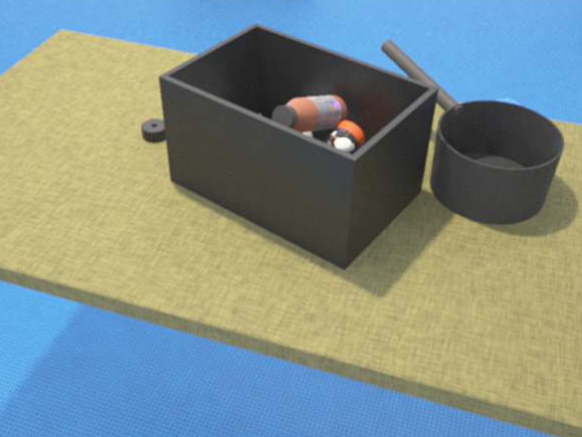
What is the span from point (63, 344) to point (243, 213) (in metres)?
1.02

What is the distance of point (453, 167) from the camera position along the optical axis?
95.1 cm

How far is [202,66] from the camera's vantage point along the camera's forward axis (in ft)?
3.19

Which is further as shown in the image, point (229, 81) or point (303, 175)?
point (229, 81)

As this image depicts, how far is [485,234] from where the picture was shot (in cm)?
95.7

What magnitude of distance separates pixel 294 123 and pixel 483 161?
33.4cm

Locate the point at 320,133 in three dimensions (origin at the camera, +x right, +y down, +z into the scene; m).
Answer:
(0.045, -0.127, 1.073)

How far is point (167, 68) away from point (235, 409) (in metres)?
0.81

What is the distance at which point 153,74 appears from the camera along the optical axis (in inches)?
49.81

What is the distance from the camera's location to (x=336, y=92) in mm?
1010

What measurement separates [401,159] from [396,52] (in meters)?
0.26

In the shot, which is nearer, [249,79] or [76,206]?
[76,206]

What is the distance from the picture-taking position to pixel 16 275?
896 millimetres

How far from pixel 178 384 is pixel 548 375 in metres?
1.10

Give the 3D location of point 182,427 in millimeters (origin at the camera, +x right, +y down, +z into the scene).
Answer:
(-244, 470, 1619)

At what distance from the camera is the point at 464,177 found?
0.94m

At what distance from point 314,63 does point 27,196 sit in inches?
17.43

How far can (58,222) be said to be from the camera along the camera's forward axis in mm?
961

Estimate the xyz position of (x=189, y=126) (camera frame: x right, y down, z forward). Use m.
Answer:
(-0.133, -0.120, 0.939)

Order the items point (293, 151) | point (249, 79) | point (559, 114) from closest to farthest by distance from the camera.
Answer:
point (293, 151) → point (249, 79) → point (559, 114)

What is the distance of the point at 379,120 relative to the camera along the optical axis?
0.99m

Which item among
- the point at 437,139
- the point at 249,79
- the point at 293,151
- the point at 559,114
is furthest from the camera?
the point at 559,114

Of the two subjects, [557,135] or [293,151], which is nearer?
[293,151]
